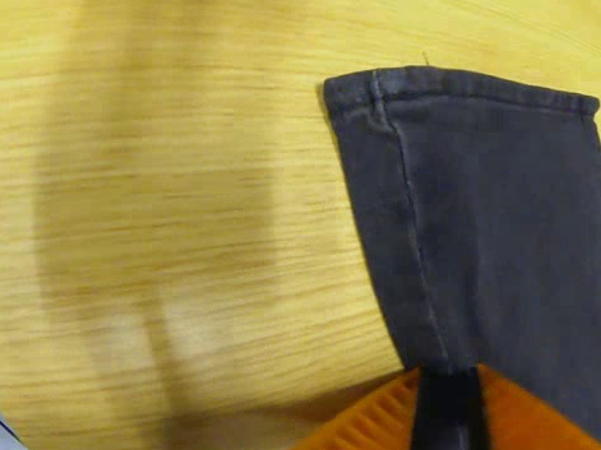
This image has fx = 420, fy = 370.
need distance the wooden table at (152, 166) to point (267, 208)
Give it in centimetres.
4.2 cm
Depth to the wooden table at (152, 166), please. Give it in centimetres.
12.4 cm
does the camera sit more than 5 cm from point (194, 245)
yep
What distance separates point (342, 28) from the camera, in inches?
6.0 in
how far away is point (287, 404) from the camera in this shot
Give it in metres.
0.136 m
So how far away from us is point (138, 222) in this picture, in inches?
4.8 in
